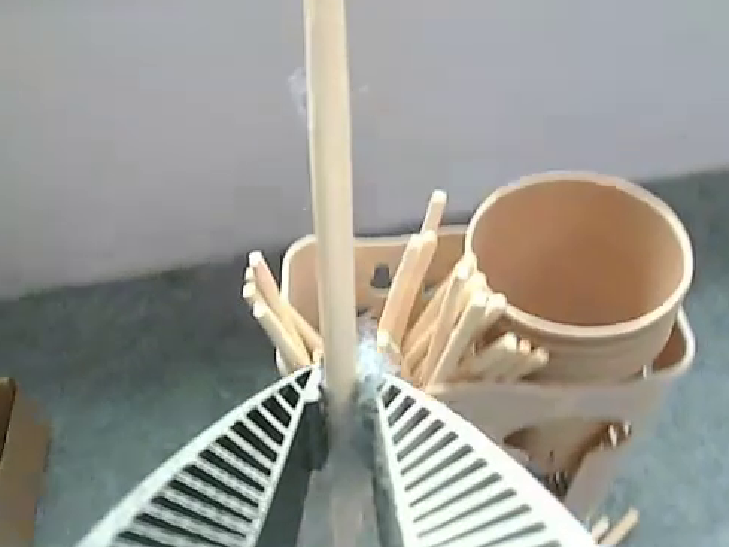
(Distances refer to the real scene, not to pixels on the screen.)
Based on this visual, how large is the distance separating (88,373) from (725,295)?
0.42m

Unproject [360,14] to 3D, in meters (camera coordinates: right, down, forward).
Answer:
(-0.003, -0.149, 0.389)

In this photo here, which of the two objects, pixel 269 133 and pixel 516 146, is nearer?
pixel 269 133

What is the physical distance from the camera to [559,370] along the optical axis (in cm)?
22.6

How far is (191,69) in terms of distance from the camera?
39.2cm

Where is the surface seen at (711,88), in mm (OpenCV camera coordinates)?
(247, -132, 487)

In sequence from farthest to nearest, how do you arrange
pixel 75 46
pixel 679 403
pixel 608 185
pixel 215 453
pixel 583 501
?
pixel 679 403
pixel 75 46
pixel 583 501
pixel 608 185
pixel 215 453

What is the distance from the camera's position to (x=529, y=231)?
0.27 meters

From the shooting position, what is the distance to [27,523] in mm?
356

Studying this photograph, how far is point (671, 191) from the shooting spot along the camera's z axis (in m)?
0.53

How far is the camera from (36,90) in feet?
1.25

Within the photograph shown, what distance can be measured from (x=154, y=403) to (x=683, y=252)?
311 mm

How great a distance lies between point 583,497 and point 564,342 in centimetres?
12.6

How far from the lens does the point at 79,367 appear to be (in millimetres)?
430

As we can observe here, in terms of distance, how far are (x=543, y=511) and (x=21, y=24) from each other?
1.220 ft

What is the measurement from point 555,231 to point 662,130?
0.29m

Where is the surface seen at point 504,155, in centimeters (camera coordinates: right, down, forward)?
(10.1, -8.5, 48.9)

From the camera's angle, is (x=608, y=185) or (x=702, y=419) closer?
(x=608, y=185)

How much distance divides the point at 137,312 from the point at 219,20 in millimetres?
203

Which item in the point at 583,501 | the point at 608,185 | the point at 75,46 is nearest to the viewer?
the point at 608,185

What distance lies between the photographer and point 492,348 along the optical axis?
0.21 m

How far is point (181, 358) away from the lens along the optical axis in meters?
0.43

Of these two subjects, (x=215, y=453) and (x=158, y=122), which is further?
(x=158, y=122)
